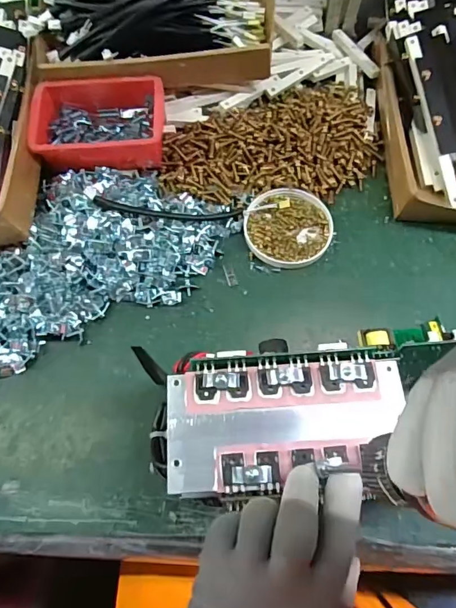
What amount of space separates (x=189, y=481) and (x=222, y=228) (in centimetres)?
28.7

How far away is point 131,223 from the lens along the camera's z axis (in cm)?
47.7

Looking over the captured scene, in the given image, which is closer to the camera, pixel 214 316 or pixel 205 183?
pixel 214 316

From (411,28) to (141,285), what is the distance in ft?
1.470

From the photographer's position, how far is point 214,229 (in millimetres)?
498

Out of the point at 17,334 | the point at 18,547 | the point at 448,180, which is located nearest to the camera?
the point at 18,547

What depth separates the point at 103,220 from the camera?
47.0cm

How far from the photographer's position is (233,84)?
543mm

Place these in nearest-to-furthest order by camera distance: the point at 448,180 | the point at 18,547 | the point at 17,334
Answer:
the point at 18,547
the point at 17,334
the point at 448,180

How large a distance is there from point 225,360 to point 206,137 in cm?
32.3

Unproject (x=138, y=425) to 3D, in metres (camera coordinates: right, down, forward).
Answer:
(-0.085, 0.115, 0.425)

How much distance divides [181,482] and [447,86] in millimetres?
519

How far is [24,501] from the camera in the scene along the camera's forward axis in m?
0.405

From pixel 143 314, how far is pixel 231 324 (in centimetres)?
9.3

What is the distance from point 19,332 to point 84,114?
277 mm

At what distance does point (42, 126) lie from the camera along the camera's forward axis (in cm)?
50.3

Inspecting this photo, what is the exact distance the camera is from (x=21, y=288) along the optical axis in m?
0.453

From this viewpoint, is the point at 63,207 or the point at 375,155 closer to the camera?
the point at 63,207

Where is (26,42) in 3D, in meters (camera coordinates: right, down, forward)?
(-0.238, -0.308, 0.518)

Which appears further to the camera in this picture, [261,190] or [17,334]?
[261,190]

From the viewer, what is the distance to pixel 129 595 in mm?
506

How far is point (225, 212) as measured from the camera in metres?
0.505

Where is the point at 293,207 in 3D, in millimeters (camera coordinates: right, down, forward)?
(76, -113, 512)
